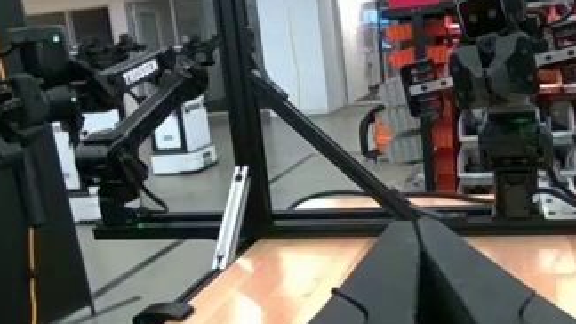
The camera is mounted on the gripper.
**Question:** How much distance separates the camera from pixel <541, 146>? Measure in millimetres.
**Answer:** 683

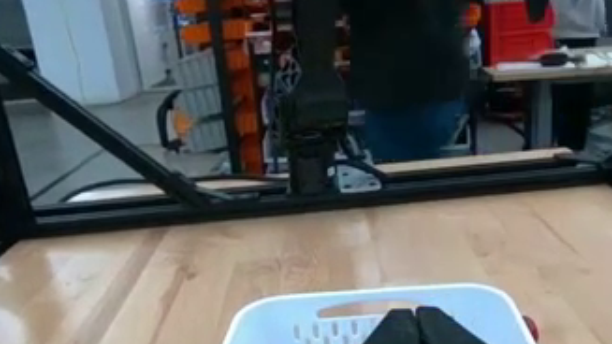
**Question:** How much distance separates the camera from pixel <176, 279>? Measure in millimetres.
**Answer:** 595

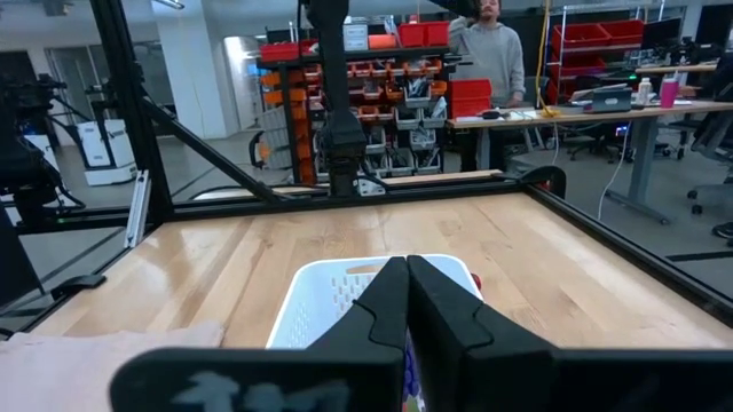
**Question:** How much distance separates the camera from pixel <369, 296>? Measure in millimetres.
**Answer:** 76

